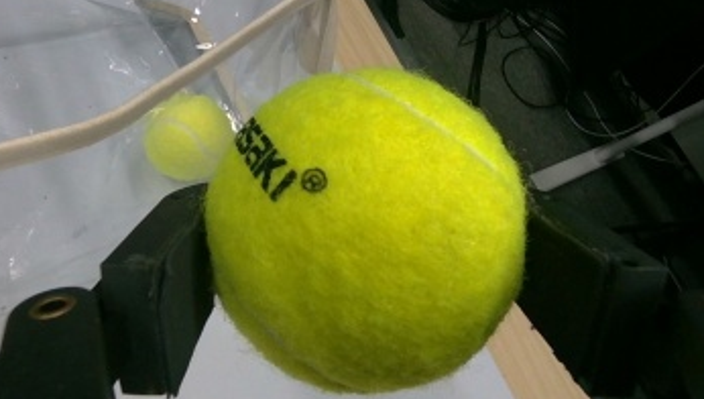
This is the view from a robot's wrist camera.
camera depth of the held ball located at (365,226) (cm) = 6.9
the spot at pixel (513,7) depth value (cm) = 169.2
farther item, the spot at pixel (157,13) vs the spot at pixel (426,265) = spot at pixel (157,13)
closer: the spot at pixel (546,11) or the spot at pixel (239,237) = spot at pixel (239,237)
